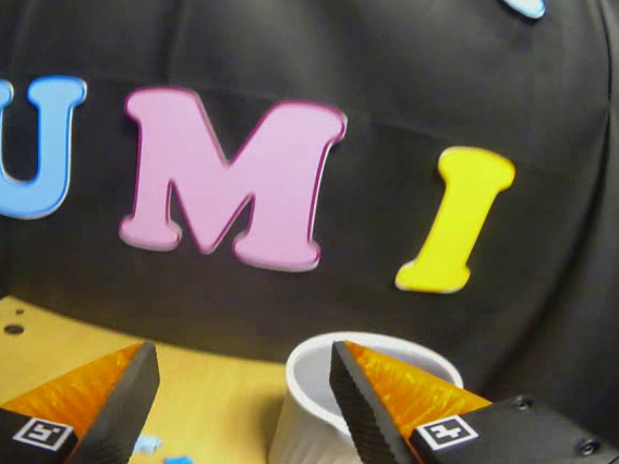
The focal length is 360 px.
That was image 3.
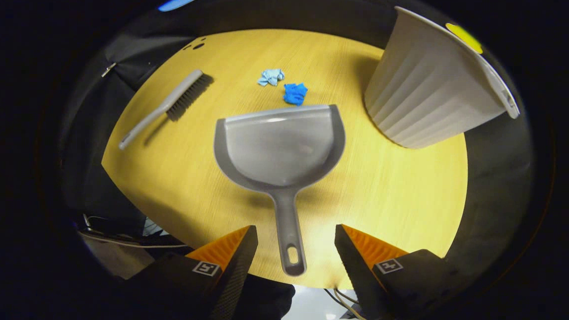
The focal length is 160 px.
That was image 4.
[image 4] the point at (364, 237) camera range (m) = 0.10
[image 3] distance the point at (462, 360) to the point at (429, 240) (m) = 0.45
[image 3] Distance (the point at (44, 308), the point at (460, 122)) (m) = 1.14
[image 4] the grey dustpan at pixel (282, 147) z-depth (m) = 0.28
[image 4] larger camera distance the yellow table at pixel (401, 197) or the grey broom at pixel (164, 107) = grey broom
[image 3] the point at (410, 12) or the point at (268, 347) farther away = point at (268, 347)
